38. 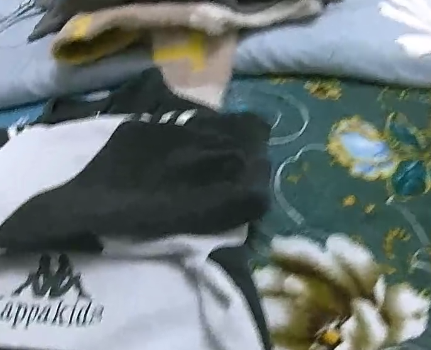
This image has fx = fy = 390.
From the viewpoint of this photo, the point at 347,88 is 17.7 inches away.
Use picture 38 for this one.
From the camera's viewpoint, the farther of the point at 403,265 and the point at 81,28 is the point at 81,28.
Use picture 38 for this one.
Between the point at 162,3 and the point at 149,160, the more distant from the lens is the point at 162,3.
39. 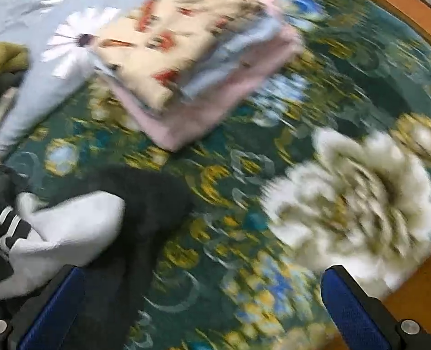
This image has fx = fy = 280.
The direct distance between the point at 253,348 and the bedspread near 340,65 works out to 17.5 inches.
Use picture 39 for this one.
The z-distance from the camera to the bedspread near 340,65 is 16.3 inches.
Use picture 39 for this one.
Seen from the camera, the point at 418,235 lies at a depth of 12.3 inches.
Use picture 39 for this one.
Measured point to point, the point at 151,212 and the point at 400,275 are 13.7 inches apart.
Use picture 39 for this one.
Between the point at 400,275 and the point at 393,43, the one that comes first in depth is the point at 400,275.
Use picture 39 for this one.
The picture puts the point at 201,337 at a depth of 12.5 inches.
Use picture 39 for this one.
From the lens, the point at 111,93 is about 18.9 inches away.
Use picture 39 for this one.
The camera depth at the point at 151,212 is 13.9 inches.
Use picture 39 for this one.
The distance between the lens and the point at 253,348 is 11.9 inches.
